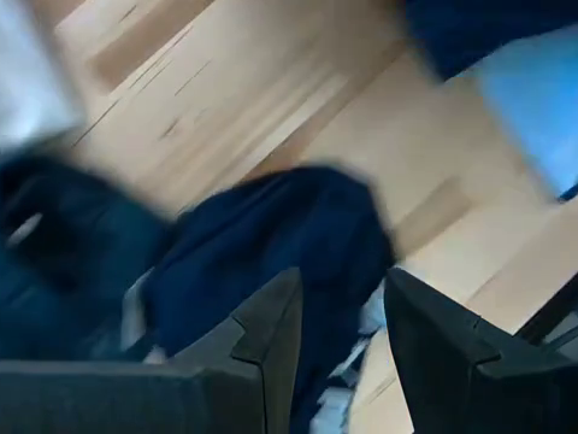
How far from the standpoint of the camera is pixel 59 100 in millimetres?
224

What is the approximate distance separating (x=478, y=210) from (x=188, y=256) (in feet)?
0.668

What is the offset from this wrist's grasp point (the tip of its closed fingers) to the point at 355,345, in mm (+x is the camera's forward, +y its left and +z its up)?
(149, -28, -66)

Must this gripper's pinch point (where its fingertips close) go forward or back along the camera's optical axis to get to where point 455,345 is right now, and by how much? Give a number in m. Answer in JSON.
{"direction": "back", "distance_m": 0.045}

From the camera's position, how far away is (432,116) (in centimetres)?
26.0

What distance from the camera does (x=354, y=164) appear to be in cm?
25.8

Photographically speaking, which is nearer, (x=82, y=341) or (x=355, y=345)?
(x=82, y=341)

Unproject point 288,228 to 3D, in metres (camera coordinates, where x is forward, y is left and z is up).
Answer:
(0.211, 0.000, -0.006)

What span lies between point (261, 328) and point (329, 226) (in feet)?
0.485

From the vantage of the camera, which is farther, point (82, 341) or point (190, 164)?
point (190, 164)

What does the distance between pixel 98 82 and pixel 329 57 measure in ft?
0.456

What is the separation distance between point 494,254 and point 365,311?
0.377 feet

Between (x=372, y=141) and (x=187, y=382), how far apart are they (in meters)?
0.241

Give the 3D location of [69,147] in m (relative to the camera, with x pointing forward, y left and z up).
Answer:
(0.236, 0.129, 0.041)

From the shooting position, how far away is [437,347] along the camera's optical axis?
7.0cm

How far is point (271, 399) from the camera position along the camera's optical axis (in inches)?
2.44

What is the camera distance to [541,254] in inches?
11.26

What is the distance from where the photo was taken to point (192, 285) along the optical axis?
0.194 metres

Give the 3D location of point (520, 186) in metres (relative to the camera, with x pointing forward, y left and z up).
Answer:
(0.276, -0.171, 0.023)

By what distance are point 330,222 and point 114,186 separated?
13.0 cm

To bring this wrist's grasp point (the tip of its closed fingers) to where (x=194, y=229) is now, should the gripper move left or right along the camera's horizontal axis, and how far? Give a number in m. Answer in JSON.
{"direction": "left", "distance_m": 0.066}

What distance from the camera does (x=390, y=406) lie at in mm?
288

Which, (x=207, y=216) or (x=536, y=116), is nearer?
(x=207, y=216)

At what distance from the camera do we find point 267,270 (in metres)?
0.201

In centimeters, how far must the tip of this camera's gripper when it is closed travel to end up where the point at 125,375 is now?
8.0
